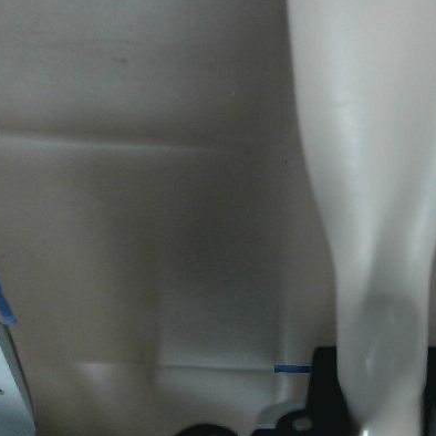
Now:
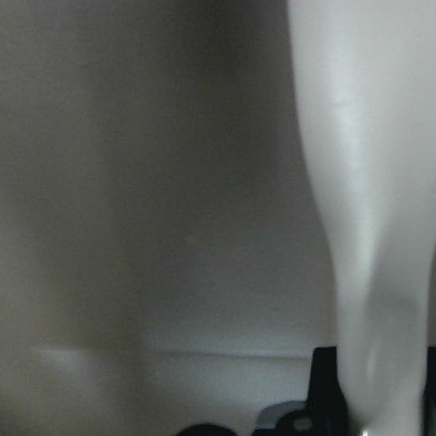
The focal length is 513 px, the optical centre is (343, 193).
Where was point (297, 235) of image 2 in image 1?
[245, 283]
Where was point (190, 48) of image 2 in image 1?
[187, 176]
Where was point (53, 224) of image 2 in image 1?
[81, 276]
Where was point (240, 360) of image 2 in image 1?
[200, 371]
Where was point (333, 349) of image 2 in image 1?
on the gripper
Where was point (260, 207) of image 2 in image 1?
[222, 266]
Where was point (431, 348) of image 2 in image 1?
on the gripper
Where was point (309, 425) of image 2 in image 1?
on the gripper
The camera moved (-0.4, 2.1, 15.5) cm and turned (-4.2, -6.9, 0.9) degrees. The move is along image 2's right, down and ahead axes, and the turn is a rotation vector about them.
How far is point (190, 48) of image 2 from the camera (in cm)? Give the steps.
In image 1: (187, 176)
Lens distortion: small
With the camera's turn undone = (187, 176) rotated by (4.2, 6.9, -0.9) degrees = (251, 141)
Shift in y = 141 - 48 = 93 px
Pixels from centre = 141 - 193 = -52 px
Depth = (focal length * move down - pixels from centre * move ahead) / shift = (513 * 2.1 - (-52) * 15.5) / 93 = (1077.3 - (-806)) / 93 = 1883.3 / 93 = 20.3 cm
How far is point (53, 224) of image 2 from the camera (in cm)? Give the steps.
In image 1: (81, 276)
Lens distortion: small
With the camera's turn undone = (81, 276) rotated by (4.2, 6.9, -0.9) degrees = (158, 238)
Shift in x = 158 - 53 = 105 px
Pixels from centre = 158 - 343 = -185 px
Depth = (focal length * move right - pixels from centre * move ahead) / shift = (513 * (-0.4) - (-185) * 15.5) / 105 = (-205.2 - (-2867.5)) / 105 = 2662.3 / 105 = 25.4 cm
